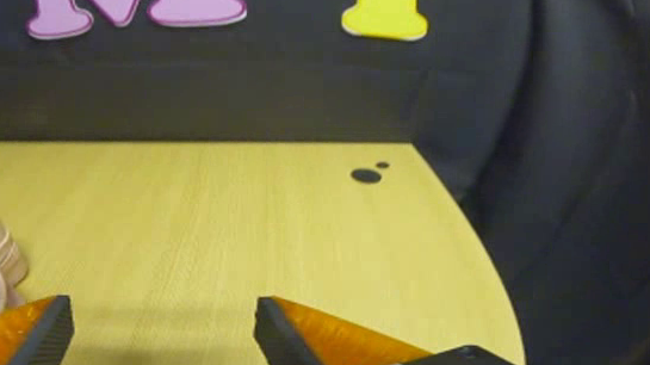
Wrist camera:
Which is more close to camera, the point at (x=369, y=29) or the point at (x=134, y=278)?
Looks like the point at (x=134, y=278).
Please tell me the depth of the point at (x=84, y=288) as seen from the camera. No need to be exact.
Somewhere near 0.35 m.
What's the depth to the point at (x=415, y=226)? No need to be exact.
Approximately 0.59 m.
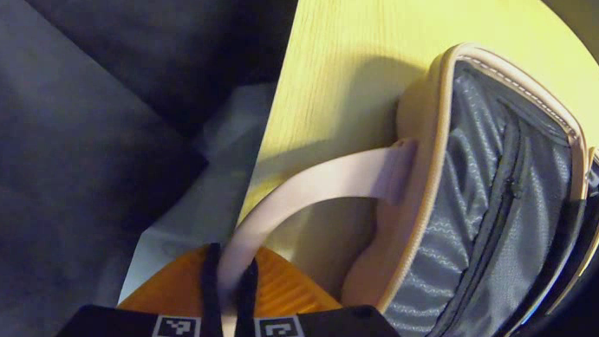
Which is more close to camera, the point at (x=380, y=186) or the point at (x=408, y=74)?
Looks like the point at (x=380, y=186).
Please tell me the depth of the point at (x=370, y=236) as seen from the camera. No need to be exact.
Somewhere near 0.12 m.
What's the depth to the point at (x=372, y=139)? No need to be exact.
Approximately 0.12 m.
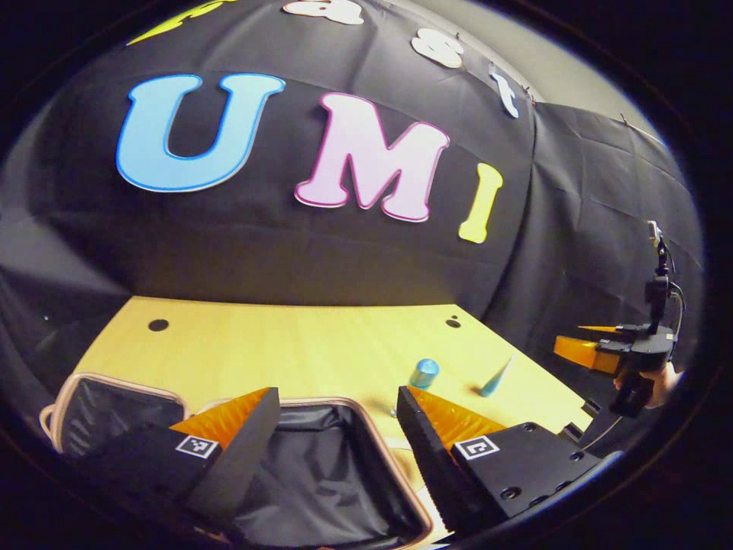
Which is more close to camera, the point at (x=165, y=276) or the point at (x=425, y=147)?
Looks like the point at (x=165, y=276).
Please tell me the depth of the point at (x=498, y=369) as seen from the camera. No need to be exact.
Somewhere near 0.56 m.
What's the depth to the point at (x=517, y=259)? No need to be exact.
Approximately 0.97 m.
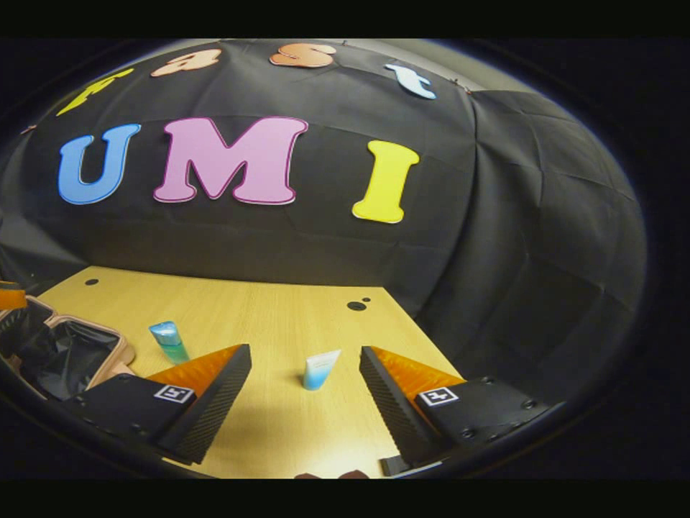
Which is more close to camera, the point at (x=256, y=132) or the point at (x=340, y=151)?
Looks like the point at (x=256, y=132).
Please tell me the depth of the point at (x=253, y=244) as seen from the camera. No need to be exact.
Somewhere near 0.56 m.
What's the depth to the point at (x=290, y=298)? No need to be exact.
Approximately 0.58 m.
